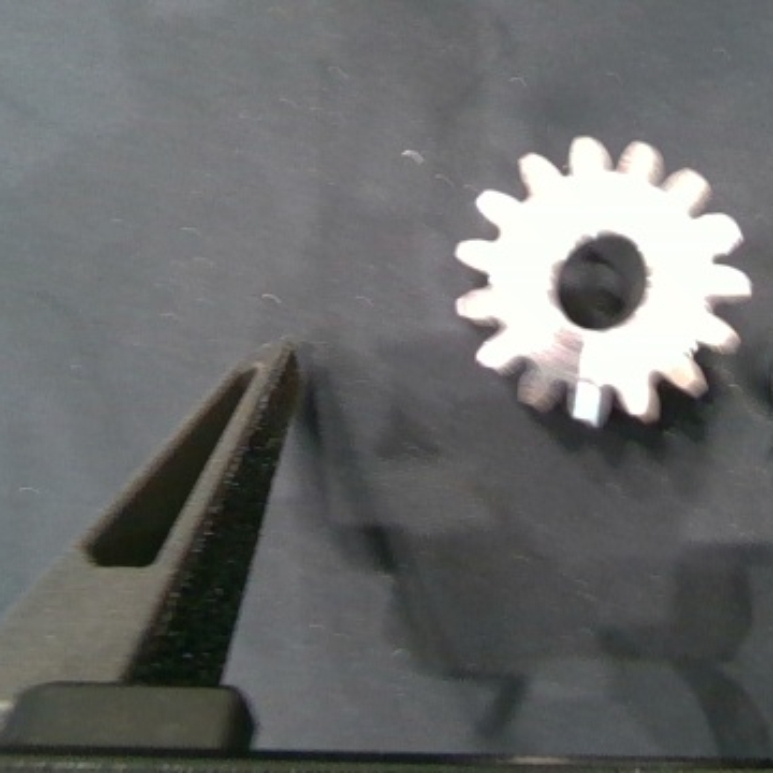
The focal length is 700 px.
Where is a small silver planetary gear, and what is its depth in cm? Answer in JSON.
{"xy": [602, 293], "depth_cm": 12.7}
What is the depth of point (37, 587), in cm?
7.3
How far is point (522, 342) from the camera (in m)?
0.104
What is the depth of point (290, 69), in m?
0.128
